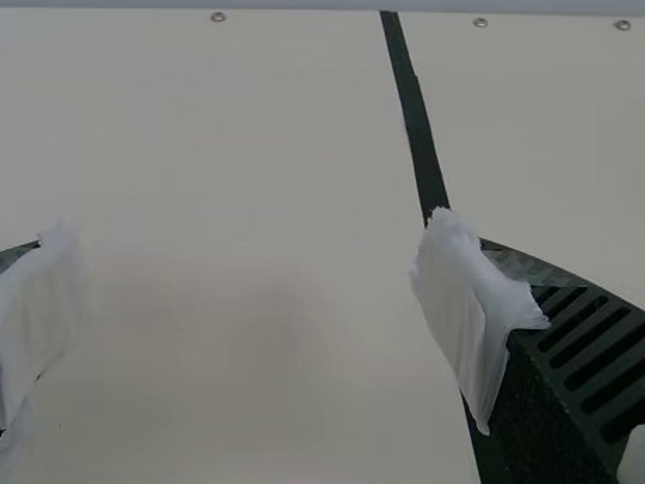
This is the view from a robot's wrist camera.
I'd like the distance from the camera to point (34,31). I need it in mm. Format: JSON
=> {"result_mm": 501}
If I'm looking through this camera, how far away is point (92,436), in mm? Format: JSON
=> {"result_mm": 268}
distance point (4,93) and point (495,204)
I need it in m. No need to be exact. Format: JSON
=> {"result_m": 0.40}
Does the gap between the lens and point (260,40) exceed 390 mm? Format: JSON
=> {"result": true}
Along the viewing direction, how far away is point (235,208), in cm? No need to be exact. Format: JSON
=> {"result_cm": 37}
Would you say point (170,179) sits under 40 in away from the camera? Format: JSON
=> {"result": true}
